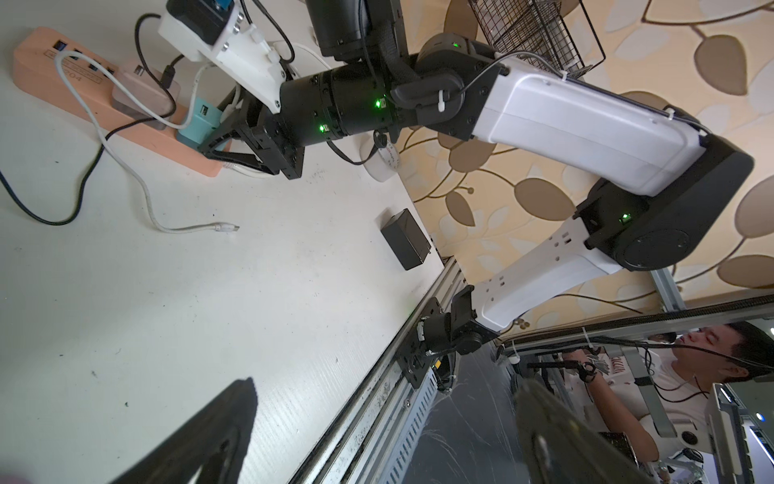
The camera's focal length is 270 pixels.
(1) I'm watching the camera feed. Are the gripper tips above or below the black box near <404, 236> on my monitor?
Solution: Below
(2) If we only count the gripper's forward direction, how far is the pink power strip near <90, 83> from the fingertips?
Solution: 21.7 centimeters
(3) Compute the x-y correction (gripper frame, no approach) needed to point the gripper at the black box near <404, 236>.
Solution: Right 3.8 centimeters, down 14.8 centimeters
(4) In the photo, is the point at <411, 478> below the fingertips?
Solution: Yes
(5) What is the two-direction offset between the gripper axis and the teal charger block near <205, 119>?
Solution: Left 18.7 centimeters, up 6.6 centimeters
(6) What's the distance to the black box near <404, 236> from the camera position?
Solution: 53.9 centimeters
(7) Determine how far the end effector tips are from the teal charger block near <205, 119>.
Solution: 31.3 centimeters
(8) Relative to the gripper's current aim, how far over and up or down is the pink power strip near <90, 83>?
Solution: Left 26.9 centimeters, up 9.7 centimeters
